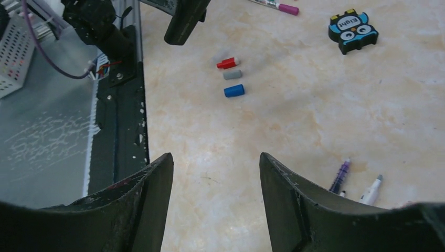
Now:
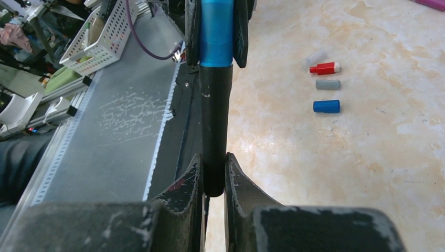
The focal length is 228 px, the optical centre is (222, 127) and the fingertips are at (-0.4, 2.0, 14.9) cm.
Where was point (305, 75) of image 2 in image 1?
[214, 71]
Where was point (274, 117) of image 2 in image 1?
[196, 108]
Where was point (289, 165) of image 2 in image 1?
[215, 143]
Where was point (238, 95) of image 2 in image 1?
[161, 98]
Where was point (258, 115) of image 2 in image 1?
[182, 110]
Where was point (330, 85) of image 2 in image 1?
[234, 75]
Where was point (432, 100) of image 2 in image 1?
[300, 73]
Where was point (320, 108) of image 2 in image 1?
[230, 93]
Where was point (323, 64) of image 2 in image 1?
[226, 60]
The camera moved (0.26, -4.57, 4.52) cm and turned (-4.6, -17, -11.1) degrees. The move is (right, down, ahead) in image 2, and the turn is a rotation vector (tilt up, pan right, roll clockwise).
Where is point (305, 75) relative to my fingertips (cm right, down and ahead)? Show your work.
Match in image 1: (214, 71)
Lens distortion: small
With the camera's turn undone = (214, 71) rotated by (4.6, 17, 11.1) degrees = (297, 55)
Parallax in y = 55 - 75 = -20 px
Pixels from centre = 55 - 127 = -72 px
Depth = (focal length · move down - pixels from centre · move ahead) / parallax = (228 · (-4.57) - (-72) · 4.52) / (-20) = (-1041.96 - (-325.44)) / (-20) = -716.52 / (-20) = 35.8 cm
Right of the camera = (x - centre x) · depth / focal length = (305 - 222) · 35.8 / 228 = 13.0 cm
Down from the camera = (y - centre y) · depth / focal length = (75 - 127) · 35.8 / 228 = -8.2 cm
Offset = (right, down, depth) - fingertips = (13.0, -8.2, 35.8) - (-0.4, 2.0, 14.9) = (13.4, -10.2, 20.9) cm
Between the fingers? no
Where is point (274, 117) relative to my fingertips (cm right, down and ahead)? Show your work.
Match in image 1: (196, 108)
Lens distortion: small
With the camera's turn undone = (196, 108) rotated by (4.6, 17, 11.1) degrees = (270, 91)
Parallax in y = 91 - 117 = -26 px
Pixels from centre = 91 - 127 = -36 px
Depth = (focal length · move down - pixels from centre · move ahead) / parallax = (228 · (-4.57) - (-36) · 4.52) / (-26) = (-1041.96 - (-162.72)) / (-26) = -879.24 / (-26) = 33.8 cm
Right of the camera = (x - centre x) · depth / focal length = (274 - 222) · 33.8 / 228 = 7.7 cm
Down from the camera = (y - centre y) · depth / focal length = (117 - 127) · 33.8 / 228 = -1.5 cm
Offset = (right, down, depth) - fingertips = (7.7, -1.5, 33.8) - (-0.4, 2.0, 14.9) = (8.1, -3.5, 18.9) cm
Between the fingers? no
